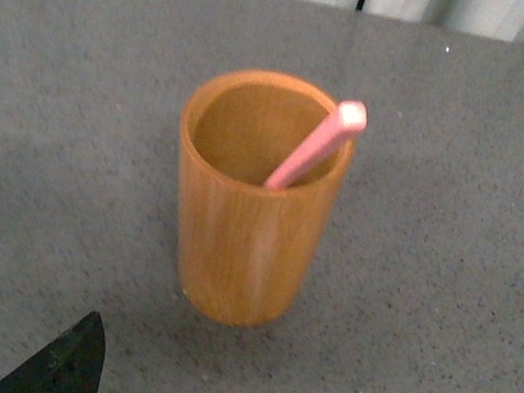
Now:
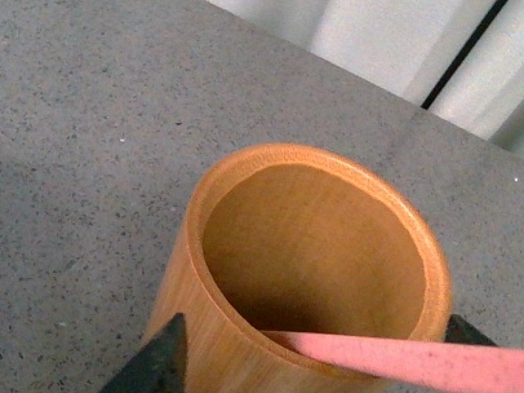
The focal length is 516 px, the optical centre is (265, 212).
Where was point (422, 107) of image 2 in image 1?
[356, 9]
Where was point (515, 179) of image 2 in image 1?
[446, 48]
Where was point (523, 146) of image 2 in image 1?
[452, 18]
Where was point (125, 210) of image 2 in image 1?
[138, 157]
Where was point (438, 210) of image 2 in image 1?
[382, 92]
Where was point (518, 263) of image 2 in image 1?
[455, 117]
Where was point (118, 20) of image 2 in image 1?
[81, 10]
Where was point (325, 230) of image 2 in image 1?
[275, 123]
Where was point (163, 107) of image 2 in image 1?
[141, 72]
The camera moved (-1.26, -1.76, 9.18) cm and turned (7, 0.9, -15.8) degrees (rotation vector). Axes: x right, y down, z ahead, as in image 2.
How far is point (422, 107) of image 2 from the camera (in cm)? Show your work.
In image 1: (356, 9)
Lens distortion: small
Corrected for the turn = (356, 9) rotated by (-7, -0.9, 15.8) degrees = (386, 108)
Parallax in x = 386 - 422 = -36 px
Pixels from centre = 386 - 265 = 121 px
Depth = (focal length * move right - pixels from centre * move ahead) / parallax = (516 * (-1.26) - 121 * 9.18) / (-36) = (-650.16 - 1110.78) / (-36) = -1760.94 / (-36) = 48.9 cm
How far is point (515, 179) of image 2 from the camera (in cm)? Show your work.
In image 1: (446, 48)
Lens distortion: small
Corrected for the turn = (446, 48) rotated by (-7, -0.9, 15.8) degrees = (461, 167)
Parallax in x = 461 - 515 = -54 px
Pixels from centre = 461 - 265 = 196 px
Depth = (focal length * move right - pixels from centre * move ahead) / parallax = (516 * (-1.26) - 196 * 9.18) / (-54) = (-650.16 - 1799.28) / (-54) = -2449.44 / (-54) = 45.4 cm
